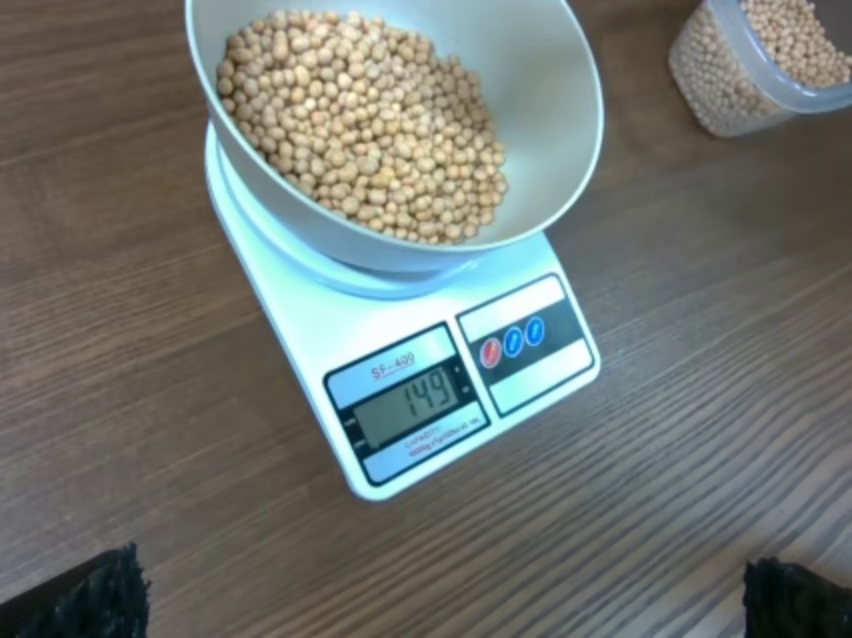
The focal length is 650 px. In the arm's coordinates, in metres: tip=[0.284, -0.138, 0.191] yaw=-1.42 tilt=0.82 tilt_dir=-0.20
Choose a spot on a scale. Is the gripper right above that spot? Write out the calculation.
Scale: at (435, 355)
Going straight down, the gripper lands at: (293, 567)
Error right in the picture ≈ 0.055 m
Error up in the picture ≈ 0.097 m
Picture right, in the arm's axes = (cos(yaw), sin(yaw)) = (cos(-1.42), sin(-1.42)) = (0.150, -0.989)
Picture up, in the arm's axes = (-sin(yaw), cos(yaw)) = (0.989, 0.150)
Move = error right * picture right + error up * picture up = 0.055 * (0.150, -0.989) + 0.097 * (0.989, 0.150) = (0.104, -0.040) m
Goal = tip + move = (0.284, -0.138) + (0.104, -0.040) = (0.388, -0.178) m
Length of the move = sqrt(0.104^2 + (-0.040)^2) = 0.111 m
Lined up (within 0.02 m)? 0.111 >= 0.02, so no
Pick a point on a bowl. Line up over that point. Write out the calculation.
Bowl: at (515, 39)
Going straight down, the gripper lands at: (293, 567)
Error right in the picture ≈ 0.074 m
Error up in the picture ≈ 0.238 m
Picture right, in the arm's axes = (cos(yaw), sin(yaw)) = (cos(-1.42), sin(-1.42)) = (0.150, -0.989)
Picture up, in the arm's axes = (-sin(yaw), cos(yaw)) = (0.989, 0.150)
Move = error right * picture right + error up * picture up = 0.074 * (0.150, -0.989) + 0.238 * (0.989, 0.150) = (0.246, -0.037) m
Goal = tip + move = (0.284, -0.138) + (0.246, -0.037) = (0.530, -0.175) m
Length of the move = sqrt(0.246^2 + (-0.037)^2) = 0.249 m
Lined up before moving (within 0.02 m)? 0.249 >= 0.02, so no
